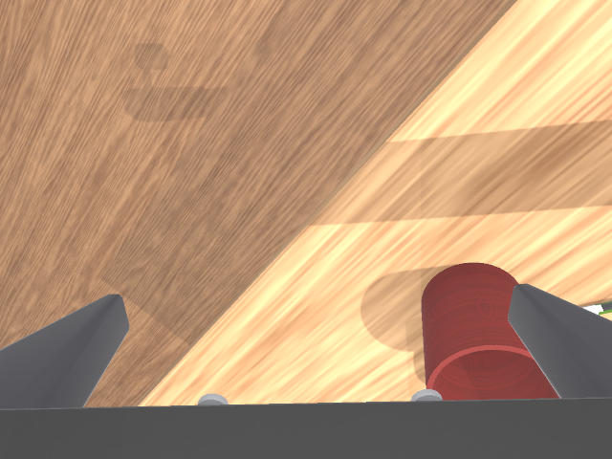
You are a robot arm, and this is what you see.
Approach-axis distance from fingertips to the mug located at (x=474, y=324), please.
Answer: 0.090 meters from the fingertips.
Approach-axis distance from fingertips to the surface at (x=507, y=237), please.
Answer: 0.151 meters from the fingertips.
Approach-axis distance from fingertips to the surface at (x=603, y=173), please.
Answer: 0.142 meters from the fingertips.
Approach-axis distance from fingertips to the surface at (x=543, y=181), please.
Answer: 0.148 meters from the fingertips.
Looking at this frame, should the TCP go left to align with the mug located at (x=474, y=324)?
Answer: Nope.
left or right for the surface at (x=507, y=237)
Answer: Right, judging by the image.
